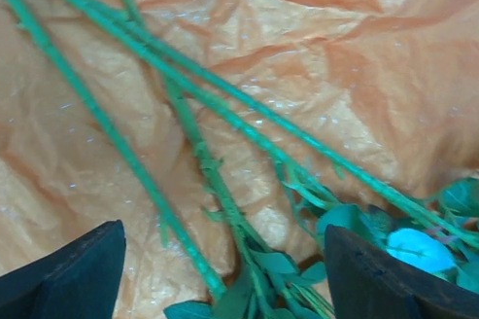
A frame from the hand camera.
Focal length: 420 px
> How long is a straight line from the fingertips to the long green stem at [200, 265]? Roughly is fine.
5 centimetres.
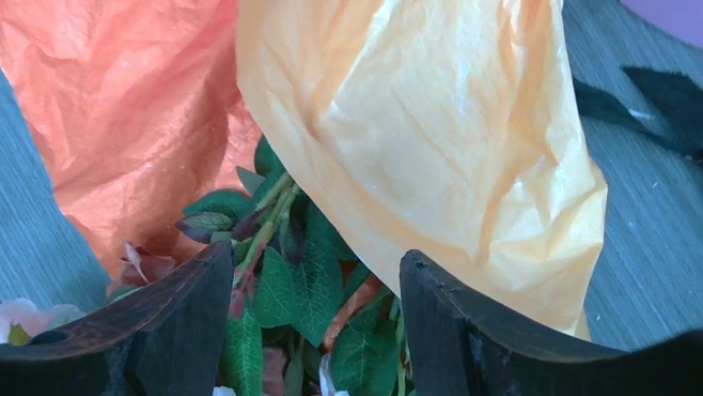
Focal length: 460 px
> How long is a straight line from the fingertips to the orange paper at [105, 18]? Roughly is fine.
20 centimetres.
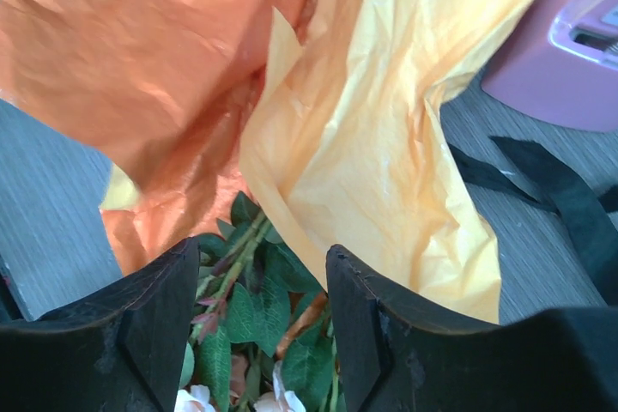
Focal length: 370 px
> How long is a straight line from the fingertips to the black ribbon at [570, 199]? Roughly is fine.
22 centimetres.
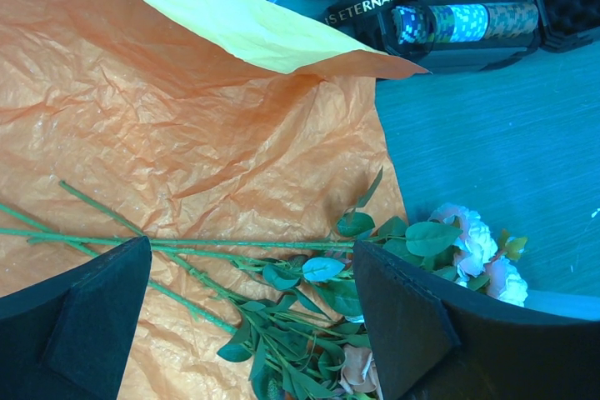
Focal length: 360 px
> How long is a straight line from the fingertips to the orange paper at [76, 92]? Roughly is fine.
28 centimetres.
